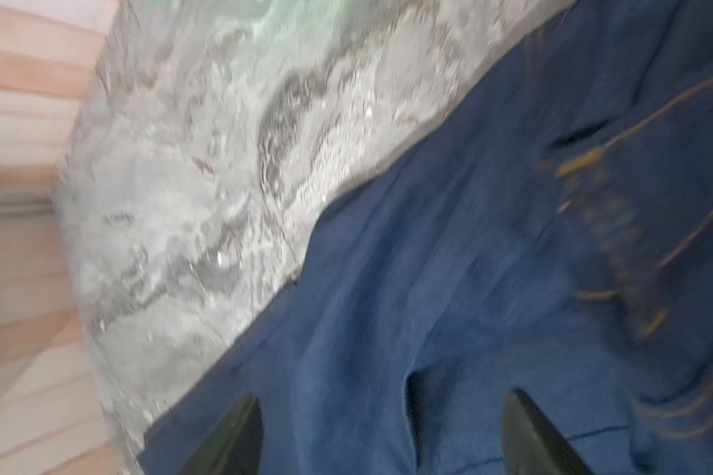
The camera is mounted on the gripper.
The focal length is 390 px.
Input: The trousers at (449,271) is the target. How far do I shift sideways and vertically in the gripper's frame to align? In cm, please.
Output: right 3.5 centimeters, down 2.5 centimeters
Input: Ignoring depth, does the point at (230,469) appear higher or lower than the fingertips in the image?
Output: lower
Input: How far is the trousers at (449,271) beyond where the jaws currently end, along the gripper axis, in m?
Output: 0.084 meters
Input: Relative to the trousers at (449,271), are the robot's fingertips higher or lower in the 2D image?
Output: lower
